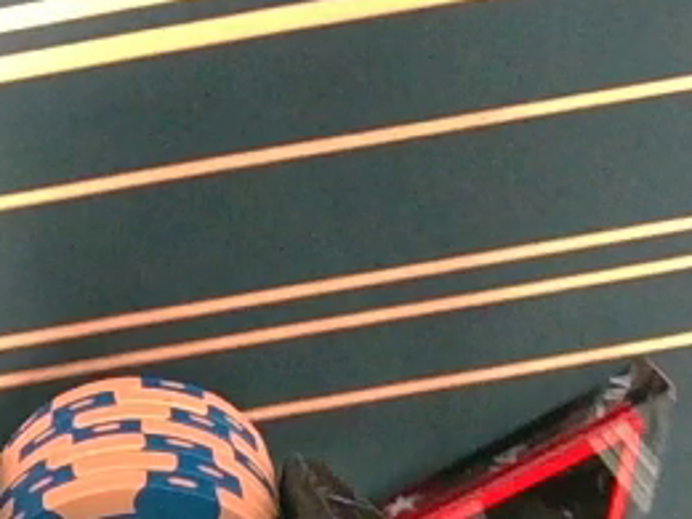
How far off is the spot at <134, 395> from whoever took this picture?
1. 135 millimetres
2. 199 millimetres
1.
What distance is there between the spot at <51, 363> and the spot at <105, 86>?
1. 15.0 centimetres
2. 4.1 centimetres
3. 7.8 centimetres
2.
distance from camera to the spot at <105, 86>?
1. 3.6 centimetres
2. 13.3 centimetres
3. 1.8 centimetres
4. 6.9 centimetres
2.
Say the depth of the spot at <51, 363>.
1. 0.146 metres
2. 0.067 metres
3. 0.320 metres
1.
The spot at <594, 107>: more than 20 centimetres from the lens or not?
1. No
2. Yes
1.
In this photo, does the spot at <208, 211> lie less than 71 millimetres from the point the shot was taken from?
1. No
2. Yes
1.
